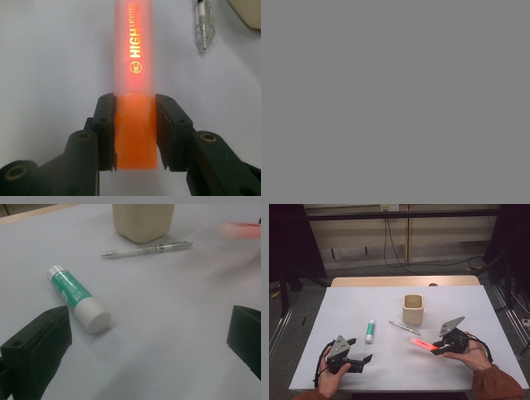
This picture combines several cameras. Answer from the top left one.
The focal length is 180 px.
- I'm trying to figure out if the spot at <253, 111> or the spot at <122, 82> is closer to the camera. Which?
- The spot at <122, 82>.
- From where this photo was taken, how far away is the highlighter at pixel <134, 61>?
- Roughly 9 centimetres.
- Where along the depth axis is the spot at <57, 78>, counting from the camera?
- Roughly 17 centimetres.
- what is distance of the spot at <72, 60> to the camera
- Roughly 17 centimetres.
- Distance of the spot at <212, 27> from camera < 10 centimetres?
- No.
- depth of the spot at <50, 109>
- Roughly 16 centimetres.
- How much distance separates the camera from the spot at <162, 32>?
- Roughly 18 centimetres.
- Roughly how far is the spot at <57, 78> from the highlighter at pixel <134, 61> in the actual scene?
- Roughly 11 centimetres.
